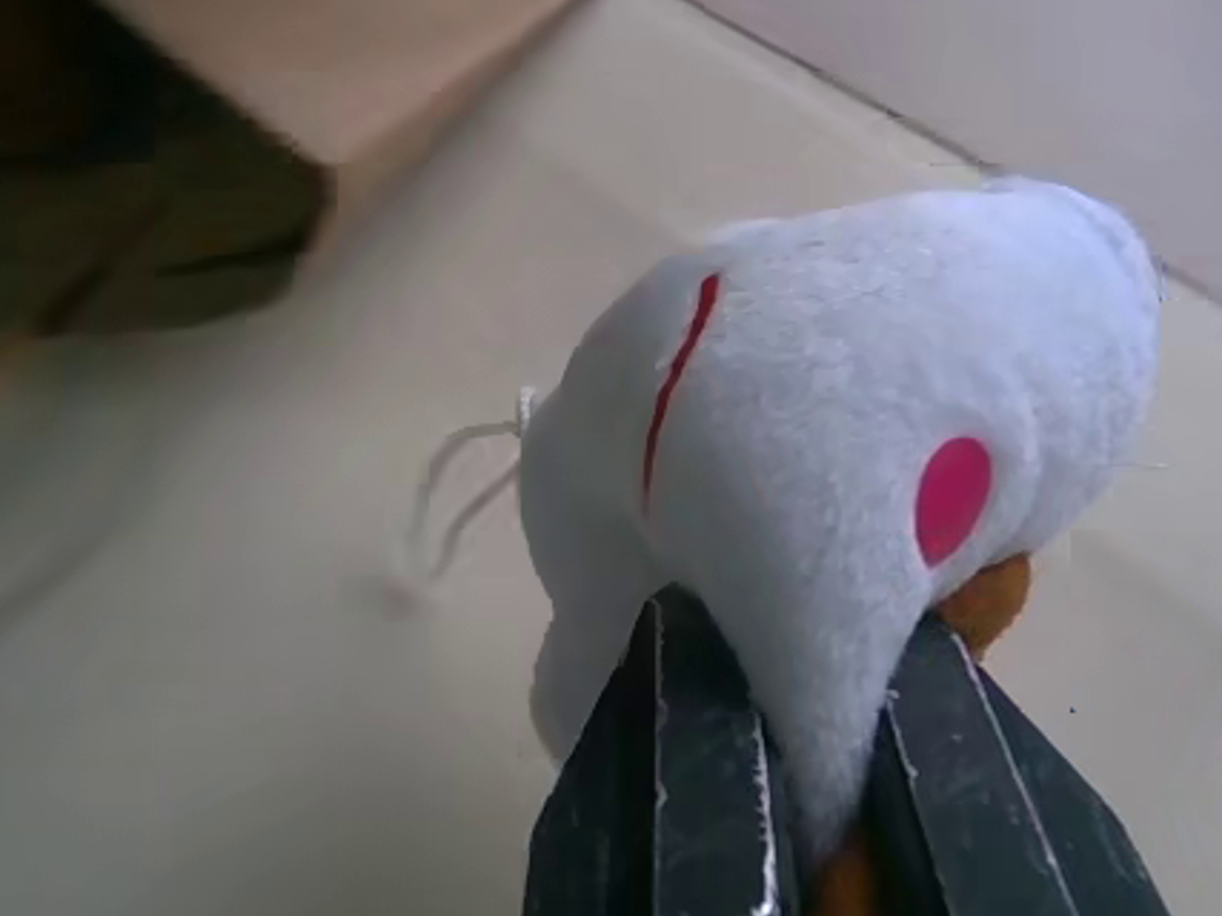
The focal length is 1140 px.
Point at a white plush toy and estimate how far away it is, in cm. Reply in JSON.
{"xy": [839, 410], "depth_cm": 7.4}
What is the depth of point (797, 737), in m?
0.068
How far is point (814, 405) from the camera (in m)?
0.073
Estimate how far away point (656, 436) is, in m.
0.079
